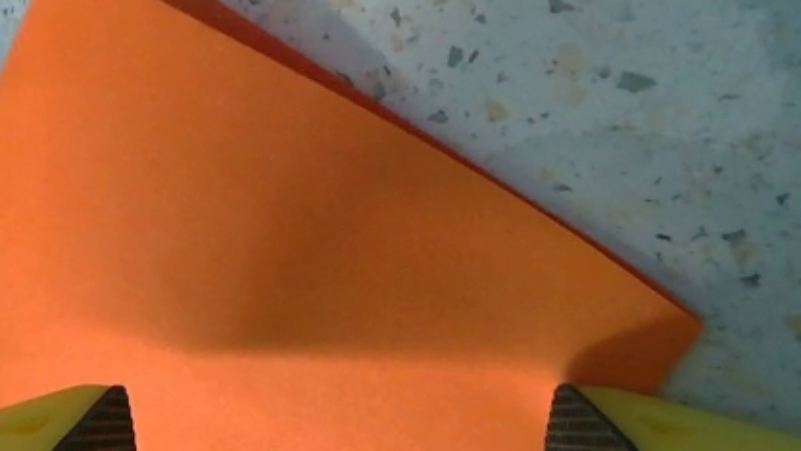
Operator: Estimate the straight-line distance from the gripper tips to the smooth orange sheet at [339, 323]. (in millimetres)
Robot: Around 15 mm
